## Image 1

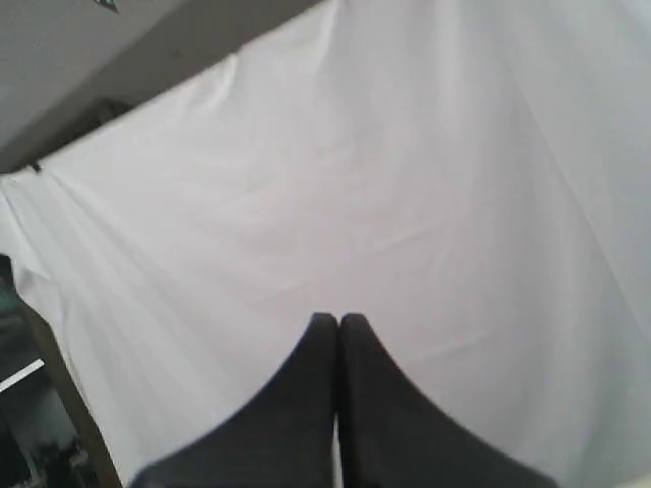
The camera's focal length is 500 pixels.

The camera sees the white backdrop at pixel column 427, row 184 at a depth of 959 mm.
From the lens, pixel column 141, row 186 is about 1003 mm away.
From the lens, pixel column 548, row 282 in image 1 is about 924 mm away.
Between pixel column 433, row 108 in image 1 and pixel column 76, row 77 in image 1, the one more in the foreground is pixel column 433, row 108 in image 1.
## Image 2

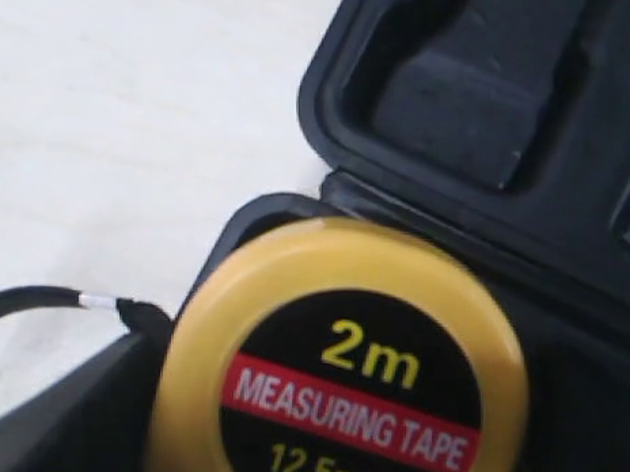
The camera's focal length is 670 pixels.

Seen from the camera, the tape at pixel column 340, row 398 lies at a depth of 99 mm.
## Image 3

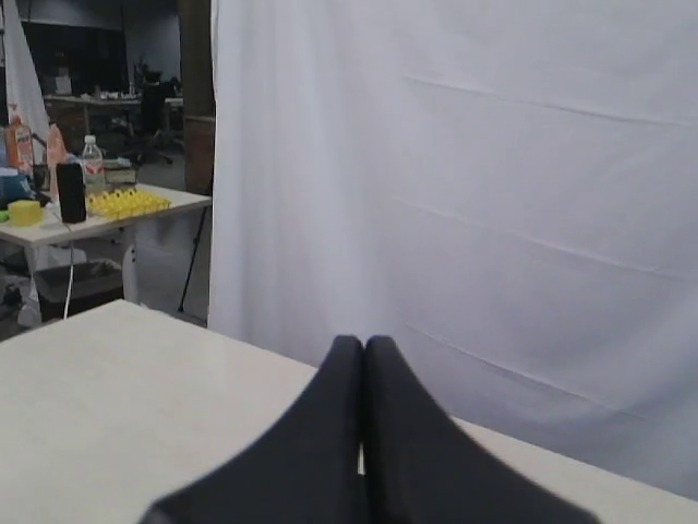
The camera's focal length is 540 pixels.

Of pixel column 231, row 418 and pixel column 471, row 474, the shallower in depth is pixel column 471, row 474.
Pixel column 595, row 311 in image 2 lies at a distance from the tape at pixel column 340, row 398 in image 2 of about 54 mm.
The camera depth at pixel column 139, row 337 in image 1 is 1031 mm.
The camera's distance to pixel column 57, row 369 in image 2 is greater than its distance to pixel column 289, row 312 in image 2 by 82 mm.
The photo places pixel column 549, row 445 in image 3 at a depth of 1122 mm.
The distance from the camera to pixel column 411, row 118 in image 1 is 975 mm.
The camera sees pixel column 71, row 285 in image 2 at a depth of 181 mm.
